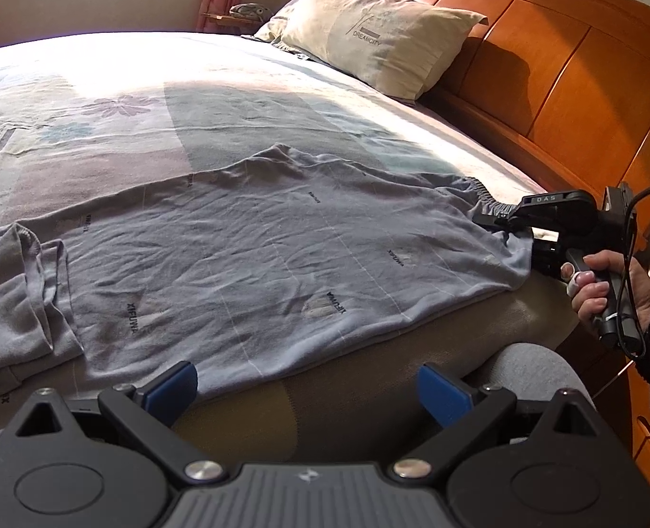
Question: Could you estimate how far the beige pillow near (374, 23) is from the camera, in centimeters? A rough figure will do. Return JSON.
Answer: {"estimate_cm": 82}

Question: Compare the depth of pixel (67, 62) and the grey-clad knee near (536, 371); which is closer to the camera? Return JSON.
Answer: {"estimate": "grey-clad knee near (536, 371)"}

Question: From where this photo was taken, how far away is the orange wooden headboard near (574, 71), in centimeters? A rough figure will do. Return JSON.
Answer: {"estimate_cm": 59}

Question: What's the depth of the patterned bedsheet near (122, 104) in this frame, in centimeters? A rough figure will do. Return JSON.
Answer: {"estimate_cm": 39}

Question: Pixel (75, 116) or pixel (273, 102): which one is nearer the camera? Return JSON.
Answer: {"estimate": "pixel (75, 116)"}

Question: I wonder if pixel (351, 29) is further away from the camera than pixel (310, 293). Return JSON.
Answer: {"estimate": true}

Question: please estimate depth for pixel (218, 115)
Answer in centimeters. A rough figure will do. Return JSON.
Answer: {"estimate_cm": 42}

